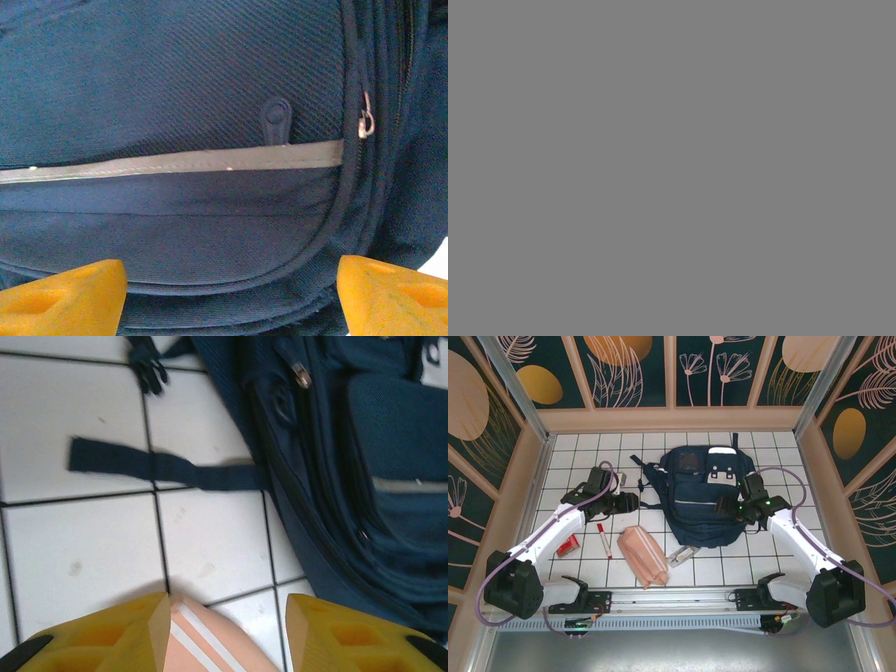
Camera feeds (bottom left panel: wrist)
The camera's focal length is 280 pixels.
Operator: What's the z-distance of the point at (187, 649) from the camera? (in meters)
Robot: 0.201 m
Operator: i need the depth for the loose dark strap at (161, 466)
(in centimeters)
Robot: 21.7 cm
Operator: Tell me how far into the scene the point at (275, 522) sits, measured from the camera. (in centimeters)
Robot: 26.4 cm
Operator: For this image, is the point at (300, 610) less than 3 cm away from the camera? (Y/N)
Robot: N
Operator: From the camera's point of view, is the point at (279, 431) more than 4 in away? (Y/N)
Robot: Y
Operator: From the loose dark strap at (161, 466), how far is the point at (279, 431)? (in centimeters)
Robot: 9.6 cm
